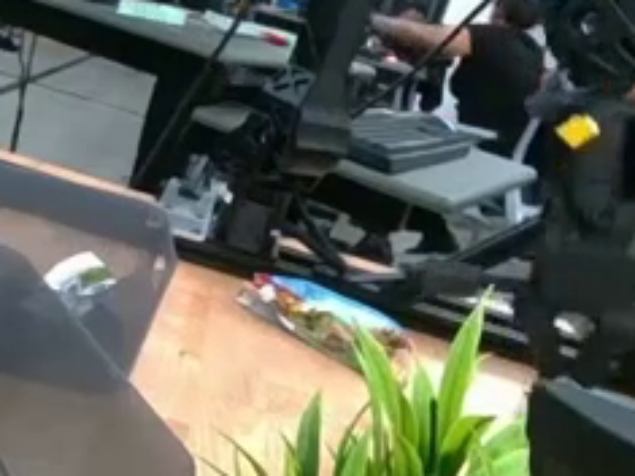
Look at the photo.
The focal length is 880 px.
How far is the spot at pixel (247, 366) from where the picture was taken (cm)?
58.9 cm
For the spot at pixel (41, 390) and the spot at pixel (544, 417), which is farther from the camera?
The spot at pixel (41, 390)
Find out if the spot at pixel (4, 331) is farther than 30 cm from the camera
Yes or no?
Yes
Give me the range from the camera to the spot at pixel (525, 374). Measure in cm.
77.0 cm
Who's closer to the camera, the spot at pixel (282, 160) or the spot at pixel (622, 260)?
The spot at pixel (622, 260)
Taking depth into account, what's the distance between the spot at pixel (282, 160) and the spot at pixel (622, 260) (cm)?
29.4 cm
